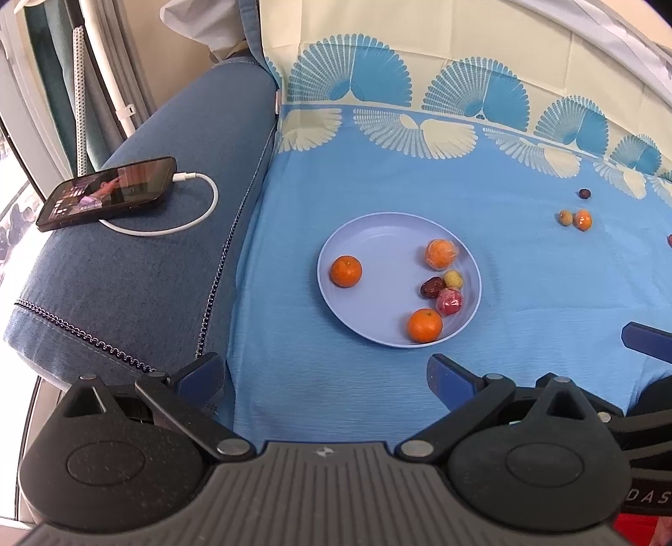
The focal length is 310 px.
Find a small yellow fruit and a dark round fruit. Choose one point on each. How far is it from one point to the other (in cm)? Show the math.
Small yellow fruit: pixel (453, 281), depth ≈ 35.2 cm
Dark round fruit: pixel (430, 289), depth ≈ 35.3 cm
Gap in the image plane ≈ 3.1 cm
Depth gap = 35.3 - 35.2 = 0.1 cm
Straight-line distance = √(gap in the image plane² + depth gap²) = √(3.1² + 0.1²) = 3.1 cm
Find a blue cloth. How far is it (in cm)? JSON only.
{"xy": [561, 290], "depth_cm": 35.9}
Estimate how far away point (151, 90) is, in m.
0.761
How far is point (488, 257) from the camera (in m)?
0.402
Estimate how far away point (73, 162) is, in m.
0.569
